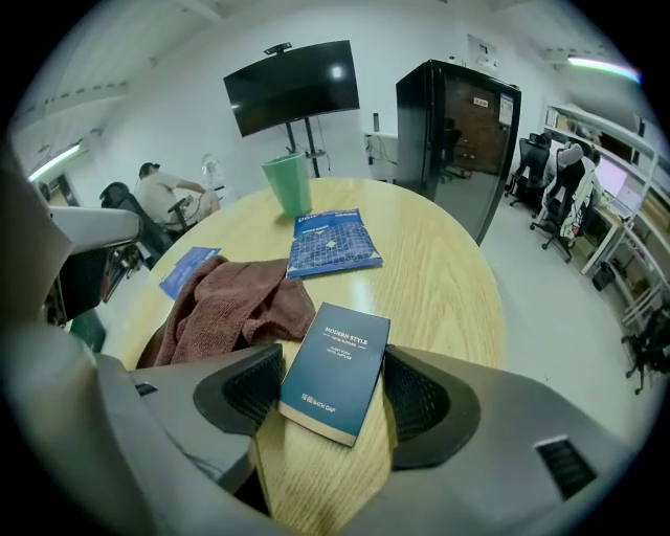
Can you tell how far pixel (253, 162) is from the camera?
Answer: About 250 cm from the camera.
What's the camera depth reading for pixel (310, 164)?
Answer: 256 cm from the camera.
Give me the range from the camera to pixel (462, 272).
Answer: About 17 cm from the camera.
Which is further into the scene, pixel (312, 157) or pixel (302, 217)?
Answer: My answer is pixel (312, 157).
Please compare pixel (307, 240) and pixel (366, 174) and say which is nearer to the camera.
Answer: Pixel (307, 240) is closer.
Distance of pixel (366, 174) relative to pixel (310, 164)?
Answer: Around 112 cm.
